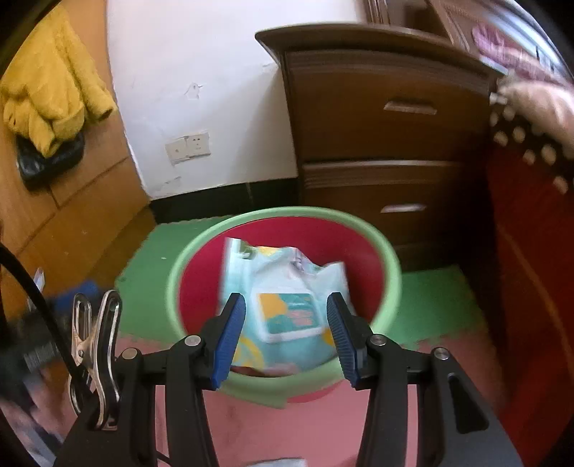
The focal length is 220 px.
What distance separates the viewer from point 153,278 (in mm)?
617

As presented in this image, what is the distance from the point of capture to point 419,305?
424 mm

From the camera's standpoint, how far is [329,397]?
1.025ft

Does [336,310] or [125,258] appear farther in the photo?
[125,258]

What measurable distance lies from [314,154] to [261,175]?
443 millimetres

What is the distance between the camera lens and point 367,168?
34.5cm

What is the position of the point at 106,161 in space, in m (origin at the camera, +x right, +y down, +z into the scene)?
(-0.638, -0.283, 0.546)

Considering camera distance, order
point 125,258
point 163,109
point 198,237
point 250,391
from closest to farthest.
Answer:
point 250,391 < point 198,237 < point 163,109 < point 125,258

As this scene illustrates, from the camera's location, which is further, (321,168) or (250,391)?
(321,168)

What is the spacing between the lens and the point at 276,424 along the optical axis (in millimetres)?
283

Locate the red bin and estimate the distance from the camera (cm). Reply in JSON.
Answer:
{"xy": [359, 244], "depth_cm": 26.2}

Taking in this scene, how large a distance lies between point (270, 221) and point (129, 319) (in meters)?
0.53

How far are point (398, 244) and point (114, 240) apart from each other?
0.88 m

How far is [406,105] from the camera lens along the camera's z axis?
0.26 m

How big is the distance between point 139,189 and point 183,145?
0.28 meters

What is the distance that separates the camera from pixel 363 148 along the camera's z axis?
0.32 metres

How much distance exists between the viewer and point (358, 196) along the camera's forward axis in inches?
14.96

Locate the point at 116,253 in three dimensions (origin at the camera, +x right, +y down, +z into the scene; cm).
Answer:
(-62.7, 4.2, 63.5)

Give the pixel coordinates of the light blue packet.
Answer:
(287,295)
